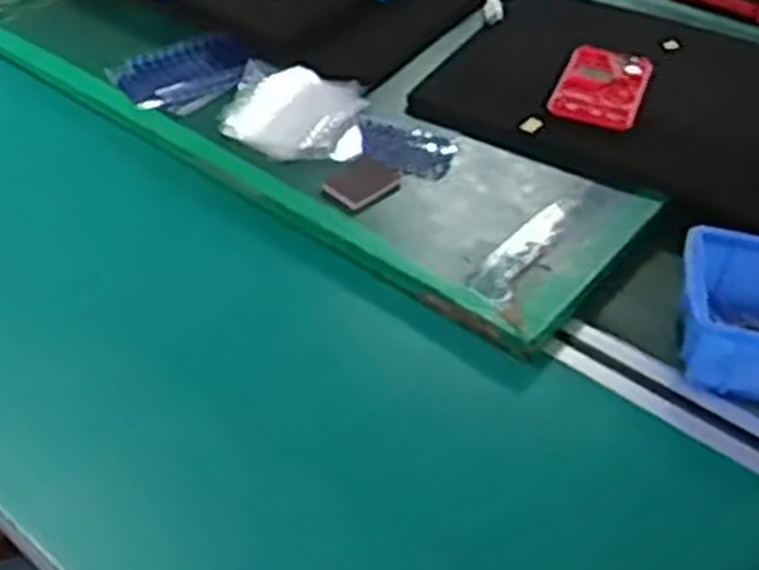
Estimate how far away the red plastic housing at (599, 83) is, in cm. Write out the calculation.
Opposite edges: (558, 77), (644, 98)
Real size ≈ 7.1 cm
Apparent size = √((644 - 558)² + (98 - 77)²) = 89 px
Focal length ≈ 1020 px
Depth = focal length × real size / apparent size = 1020 × 7.1 / 89 = 81.4 cm
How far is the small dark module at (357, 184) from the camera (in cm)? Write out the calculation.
Opposite edges: (331, 202), (391, 167)
Real size ≈ 5.0 cm
Apparent size = √((391 - 331)² + (202 - 167)²) = 69 px
Depth = focal length × real size / apparent size = 1020 × 5.0 / 69 = 73.9 cm
